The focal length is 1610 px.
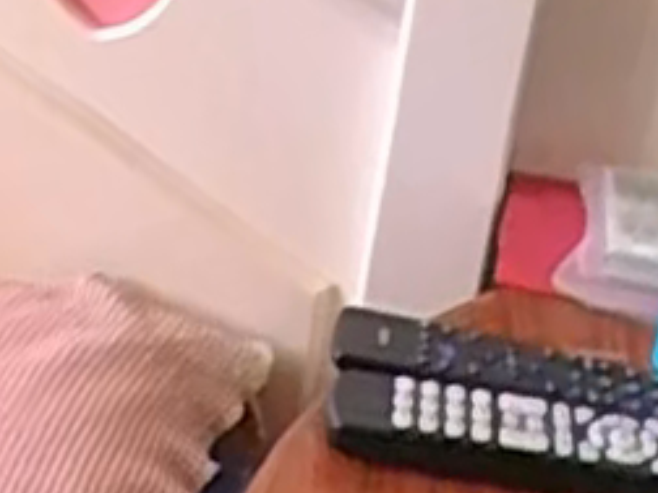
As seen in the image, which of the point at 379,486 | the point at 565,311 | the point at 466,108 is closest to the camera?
the point at 379,486

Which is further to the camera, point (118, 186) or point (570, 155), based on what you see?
point (118, 186)

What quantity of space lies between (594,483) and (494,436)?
4.3 cm

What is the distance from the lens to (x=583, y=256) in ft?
2.675

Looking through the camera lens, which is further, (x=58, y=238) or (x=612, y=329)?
(x=58, y=238)

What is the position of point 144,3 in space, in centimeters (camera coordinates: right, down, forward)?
(-11.1, -14.6, 96.5)

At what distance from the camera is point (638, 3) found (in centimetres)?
90.9

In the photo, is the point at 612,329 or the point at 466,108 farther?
the point at 466,108

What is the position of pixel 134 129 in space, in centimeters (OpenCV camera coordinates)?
(-12.8, -7.7, 105.5)

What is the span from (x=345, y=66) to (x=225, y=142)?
3.93 inches

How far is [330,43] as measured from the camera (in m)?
1.025

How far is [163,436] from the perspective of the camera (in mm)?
848

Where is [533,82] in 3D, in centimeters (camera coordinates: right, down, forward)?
(11.8, -9.5, 93.1)

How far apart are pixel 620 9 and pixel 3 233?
454 millimetres

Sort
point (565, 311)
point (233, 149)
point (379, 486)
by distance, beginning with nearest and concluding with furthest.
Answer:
point (379, 486) < point (565, 311) < point (233, 149)

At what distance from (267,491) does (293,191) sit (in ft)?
1.680

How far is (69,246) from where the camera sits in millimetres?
1127

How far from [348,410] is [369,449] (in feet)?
0.061

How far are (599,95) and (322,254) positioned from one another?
0.972ft

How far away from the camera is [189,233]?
3.715 feet

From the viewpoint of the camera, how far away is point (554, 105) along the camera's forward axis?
0.930 meters

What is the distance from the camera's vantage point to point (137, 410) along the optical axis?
85.7cm

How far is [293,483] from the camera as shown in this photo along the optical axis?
64.2 cm
